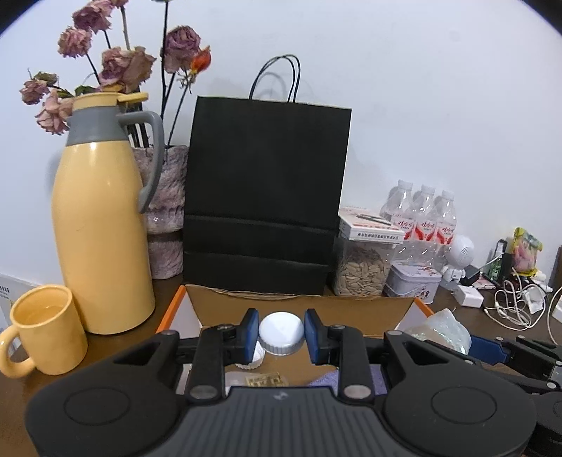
Q1. What depth would a depth sensor at the camera report for the surface at 114,72? Answer in meters. Answer in JSON.
A1. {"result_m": 0.235}

Q2. camera to the surface at 243,394 distance pls
Answer in meters. Answer in JSON.
A2. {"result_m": 0.059}

Q3. Does this frame include the white cap? Answer in JSON.
A3. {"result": true}

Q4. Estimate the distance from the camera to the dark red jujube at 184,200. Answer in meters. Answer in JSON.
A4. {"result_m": null}

Q5. Looking at this photo, what's the depth of the open orange cardboard box at 299,304? Answer in meters. Answer in JSON.
A5. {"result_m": 0.338}

Q6. Find a black paper bag. Give the pixel, then the depth in meters. Answer in JSON.
A6. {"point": [266, 196], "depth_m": 0.415}

Q7. At which pixel can you see the yellow thermos, and how far away, in meters? Answer in JSON.
A7. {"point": [100, 214], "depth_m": 0.250}

